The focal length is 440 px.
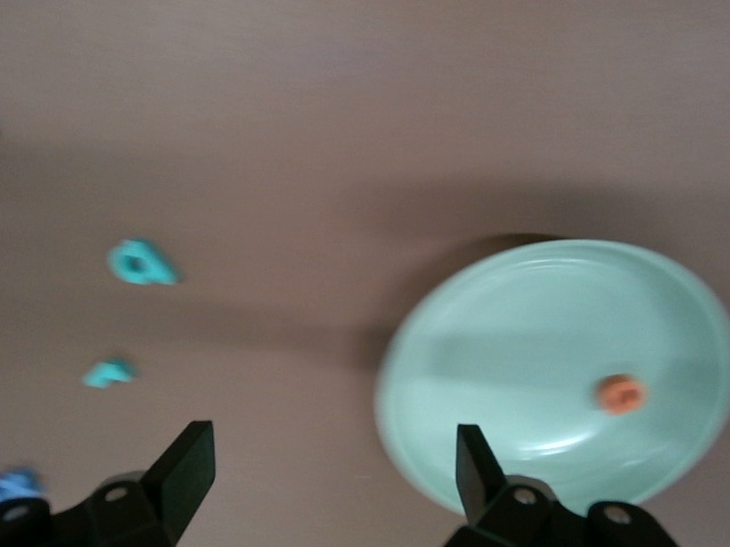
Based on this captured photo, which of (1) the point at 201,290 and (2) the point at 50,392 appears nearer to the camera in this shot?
(1) the point at 201,290

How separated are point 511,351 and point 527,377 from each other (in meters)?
0.022

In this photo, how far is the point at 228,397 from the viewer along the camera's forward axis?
29.9 cm

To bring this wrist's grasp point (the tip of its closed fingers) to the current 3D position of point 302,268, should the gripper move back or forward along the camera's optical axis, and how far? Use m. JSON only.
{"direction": "forward", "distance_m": 0.099}

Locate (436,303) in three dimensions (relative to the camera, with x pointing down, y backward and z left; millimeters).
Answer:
(15, -241, -37)

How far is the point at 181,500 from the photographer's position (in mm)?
124

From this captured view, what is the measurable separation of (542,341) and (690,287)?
82mm

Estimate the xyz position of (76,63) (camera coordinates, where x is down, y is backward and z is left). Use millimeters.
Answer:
(-111, -229, 153)

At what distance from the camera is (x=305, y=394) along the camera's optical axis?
0.295 metres

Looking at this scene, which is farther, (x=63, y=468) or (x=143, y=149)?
(x=63, y=468)

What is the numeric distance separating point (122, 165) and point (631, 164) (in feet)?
0.913

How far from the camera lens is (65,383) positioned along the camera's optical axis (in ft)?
0.991

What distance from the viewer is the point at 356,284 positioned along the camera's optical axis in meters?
0.264

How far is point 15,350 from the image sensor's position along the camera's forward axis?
0.967ft

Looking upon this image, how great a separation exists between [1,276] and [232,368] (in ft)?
0.506

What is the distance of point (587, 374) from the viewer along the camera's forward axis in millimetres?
273

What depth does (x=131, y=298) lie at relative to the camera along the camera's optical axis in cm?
27.6

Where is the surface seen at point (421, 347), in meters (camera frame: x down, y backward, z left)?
(0.042, -0.261, -0.032)

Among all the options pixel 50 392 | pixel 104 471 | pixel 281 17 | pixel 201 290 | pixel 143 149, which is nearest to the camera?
pixel 281 17

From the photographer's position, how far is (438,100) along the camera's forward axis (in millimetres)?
227

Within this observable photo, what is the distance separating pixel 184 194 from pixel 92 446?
8.25 inches

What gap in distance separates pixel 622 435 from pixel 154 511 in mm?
284

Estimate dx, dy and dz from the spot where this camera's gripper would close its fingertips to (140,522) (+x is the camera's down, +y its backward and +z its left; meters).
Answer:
(-0.005, 0.067, 0.040)

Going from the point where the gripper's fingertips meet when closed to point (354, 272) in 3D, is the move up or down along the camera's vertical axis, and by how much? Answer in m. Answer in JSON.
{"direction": "up", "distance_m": 0.061}

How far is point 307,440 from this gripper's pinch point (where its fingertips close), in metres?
0.158

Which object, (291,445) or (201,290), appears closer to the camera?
(201,290)

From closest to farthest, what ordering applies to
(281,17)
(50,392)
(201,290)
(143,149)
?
(281,17) < (143,149) < (201,290) < (50,392)
